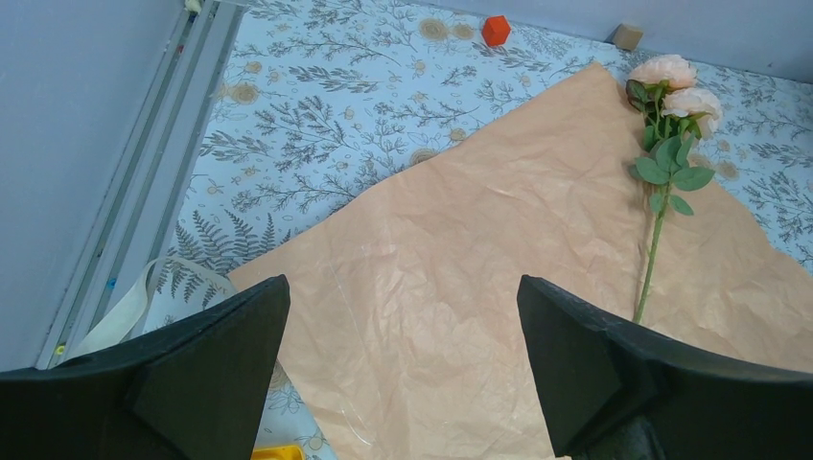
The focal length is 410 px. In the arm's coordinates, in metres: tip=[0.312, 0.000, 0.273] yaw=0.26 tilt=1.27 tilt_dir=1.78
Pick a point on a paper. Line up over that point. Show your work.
Paper: at (405, 358)
Where the gripper would land: (366, 355)
Gap right in the picture ≈ 0.036 m
Gap up in the picture ≈ -0.002 m
Picture right, in the arm's axes = (cos(yaw), sin(yaw)) = (cos(0.26), sin(0.26)) = (0.966, 0.257)
Picture up, in the arm's axes = (-sin(yaw), cos(yaw)) = (-0.257, 0.966)
Move = gap right * picture right + gap up * picture up = 0.036 * (0.966, 0.257) + (-0.002) * (-0.257, 0.966) = (0.035, 0.007) m
Target = tip + move = (0.312, 0.000) + (0.035, 0.007) = (0.347, 0.007) m
Length of the move = sqrt(0.035^2 + 0.007^2) = 0.036 m
Lined up to begin with (within 0.02 m)? 0.036 >= 0.02, so no
